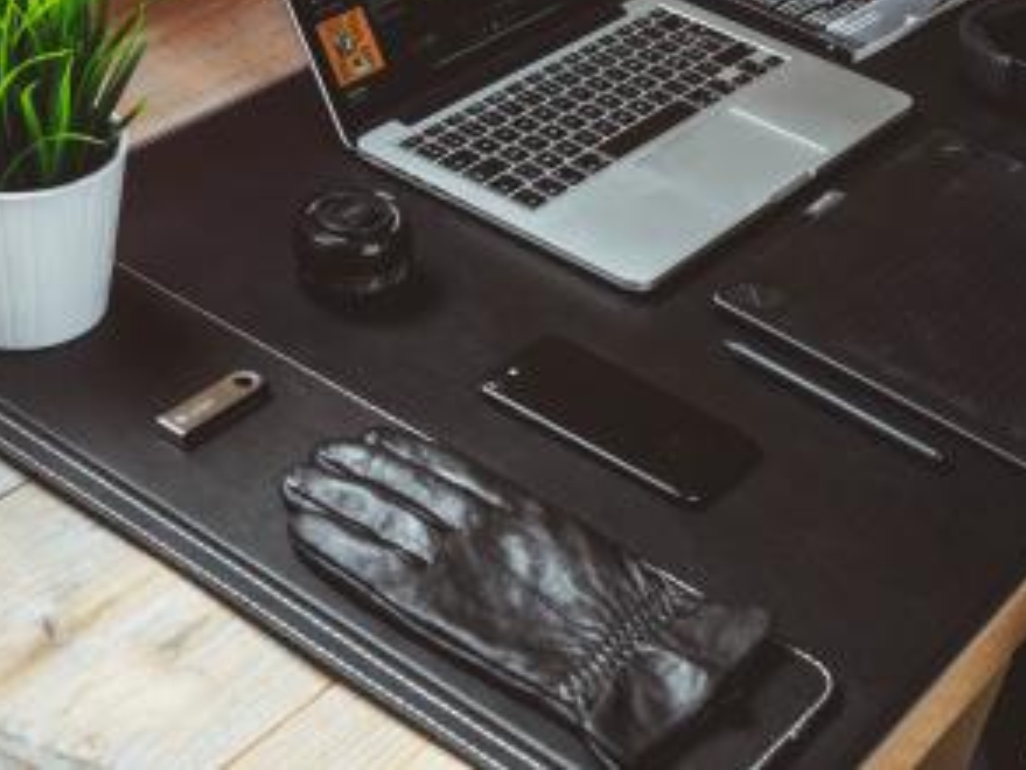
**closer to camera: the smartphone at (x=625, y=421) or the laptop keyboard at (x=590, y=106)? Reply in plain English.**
The smartphone, it seems.

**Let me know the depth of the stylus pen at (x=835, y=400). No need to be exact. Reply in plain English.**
I'd say 1.5 m.

